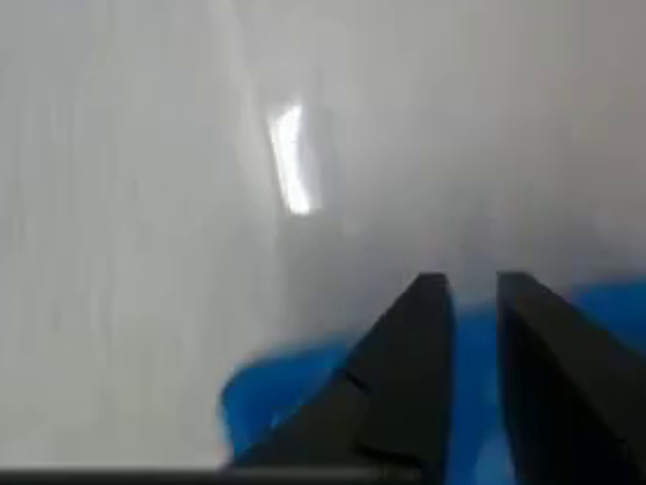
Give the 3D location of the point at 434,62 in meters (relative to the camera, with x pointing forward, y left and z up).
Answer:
(0.260, -0.039, 0.063)

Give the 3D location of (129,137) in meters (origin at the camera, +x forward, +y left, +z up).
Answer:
(0.278, 0.067, 0.038)

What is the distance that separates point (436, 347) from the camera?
0.080 m

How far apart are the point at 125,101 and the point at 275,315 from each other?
0.303 ft

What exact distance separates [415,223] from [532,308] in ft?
0.574

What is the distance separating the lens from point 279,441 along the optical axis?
64 millimetres

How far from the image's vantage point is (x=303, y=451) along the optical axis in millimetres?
62

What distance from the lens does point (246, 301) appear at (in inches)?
10.79

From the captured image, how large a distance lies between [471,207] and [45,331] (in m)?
0.157

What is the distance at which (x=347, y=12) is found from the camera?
26.4cm

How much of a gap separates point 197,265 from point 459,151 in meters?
0.100

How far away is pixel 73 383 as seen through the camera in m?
0.285

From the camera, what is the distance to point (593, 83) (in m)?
0.252

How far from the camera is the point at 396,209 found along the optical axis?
10.42 inches

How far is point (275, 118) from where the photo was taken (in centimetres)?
27.0

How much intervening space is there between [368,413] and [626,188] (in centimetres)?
21.3

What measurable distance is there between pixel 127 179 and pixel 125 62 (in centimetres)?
4.2

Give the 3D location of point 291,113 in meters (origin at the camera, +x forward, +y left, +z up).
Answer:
(0.269, 0.010, 0.045)
